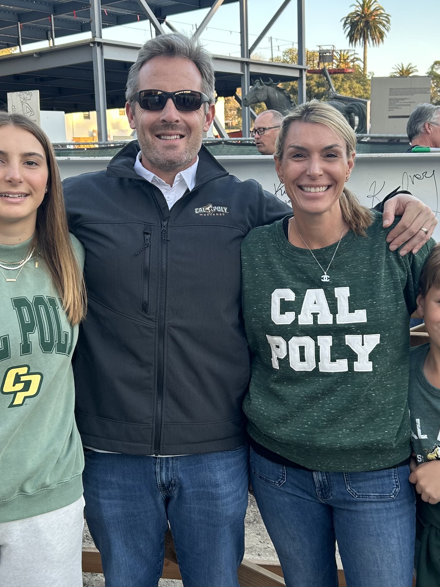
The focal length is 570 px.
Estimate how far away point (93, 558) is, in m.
3.23
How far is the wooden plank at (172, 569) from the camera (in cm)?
318.9
